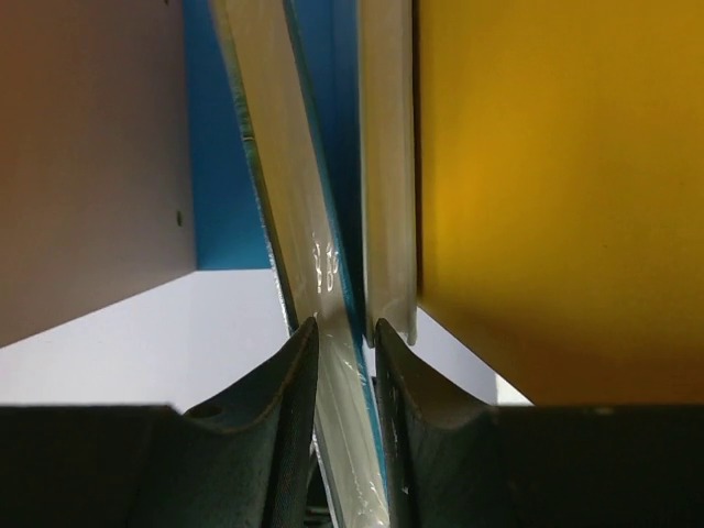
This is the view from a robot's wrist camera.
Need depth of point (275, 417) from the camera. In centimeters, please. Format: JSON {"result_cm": 7.1}
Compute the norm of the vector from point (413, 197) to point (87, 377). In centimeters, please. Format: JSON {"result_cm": 86.2}
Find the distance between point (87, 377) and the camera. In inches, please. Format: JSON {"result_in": 31.7}
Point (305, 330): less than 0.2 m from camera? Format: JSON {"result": true}
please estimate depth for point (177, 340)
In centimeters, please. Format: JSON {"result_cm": 82.4}
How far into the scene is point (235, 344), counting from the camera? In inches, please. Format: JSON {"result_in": 32.7}
